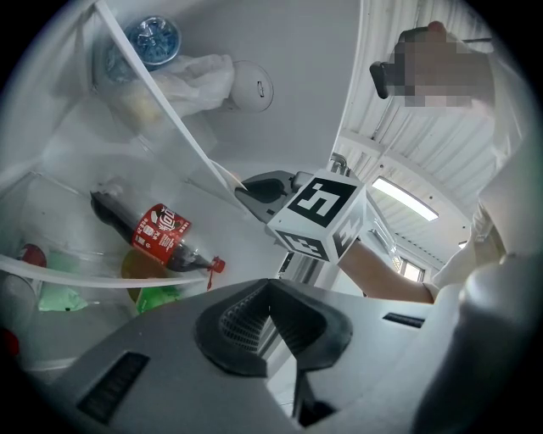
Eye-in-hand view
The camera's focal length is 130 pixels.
1. Could you tell me how far apart point 379,136 and point 372,158 really are?
a: 362mm b: 795mm c: 1743mm
a
2. From where this photo was taken, how far away is point 379,136?
a: 1156mm b: 1946mm
a
3. what is distance of point 356,186 to the camera
a: 52mm b: 26mm c: 199mm d: 102mm
d
